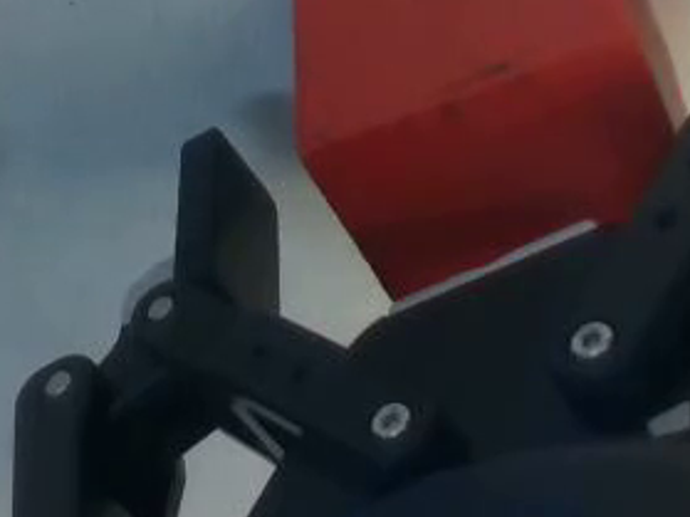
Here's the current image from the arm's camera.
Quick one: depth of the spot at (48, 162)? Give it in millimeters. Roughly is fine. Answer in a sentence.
It's about 275 mm away.
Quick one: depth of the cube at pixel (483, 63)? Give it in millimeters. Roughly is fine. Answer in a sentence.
It's about 204 mm away.
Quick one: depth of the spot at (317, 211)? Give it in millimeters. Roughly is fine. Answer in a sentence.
It's about 287 mm away.
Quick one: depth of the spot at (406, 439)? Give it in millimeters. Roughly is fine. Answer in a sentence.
It's about 138 mm away.
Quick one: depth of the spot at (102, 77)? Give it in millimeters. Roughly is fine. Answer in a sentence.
It's about 262 mm away.
